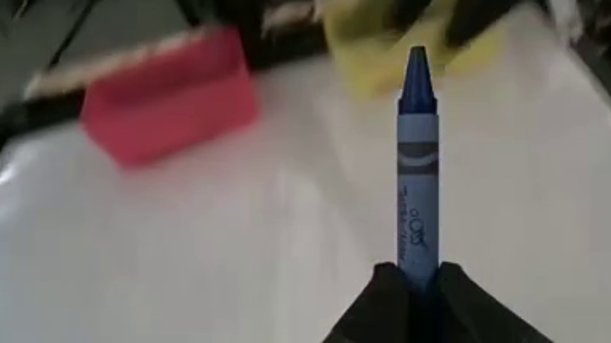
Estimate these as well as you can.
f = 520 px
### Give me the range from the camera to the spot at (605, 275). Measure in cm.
About 33.1 centimetres

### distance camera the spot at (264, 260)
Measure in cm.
About 45.4 centimetres

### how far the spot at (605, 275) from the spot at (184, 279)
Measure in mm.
About 342 millimetres

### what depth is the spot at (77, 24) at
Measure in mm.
About 3684 millimetres

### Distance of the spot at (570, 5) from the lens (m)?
About 0.547 metres

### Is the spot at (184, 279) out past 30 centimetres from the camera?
Yes

